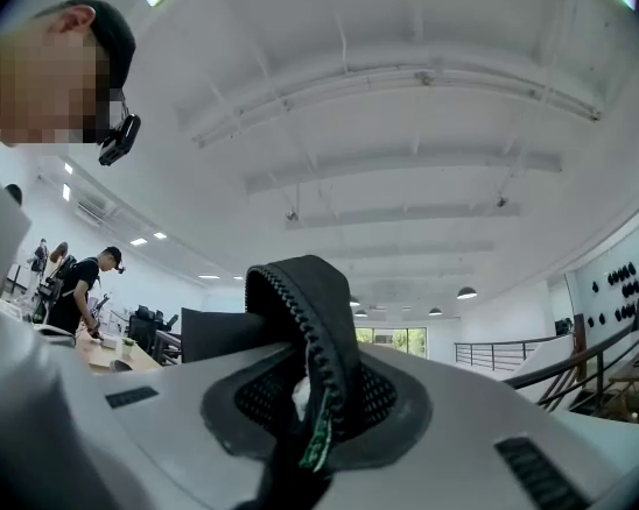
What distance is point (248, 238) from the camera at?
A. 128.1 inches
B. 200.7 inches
A
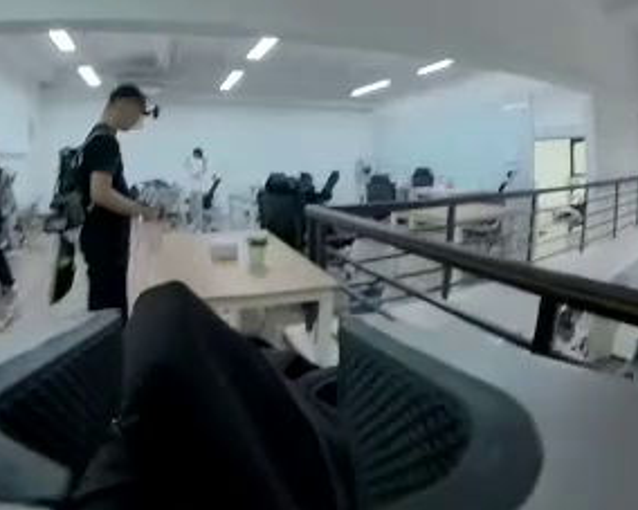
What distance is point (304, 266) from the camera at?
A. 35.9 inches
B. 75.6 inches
B
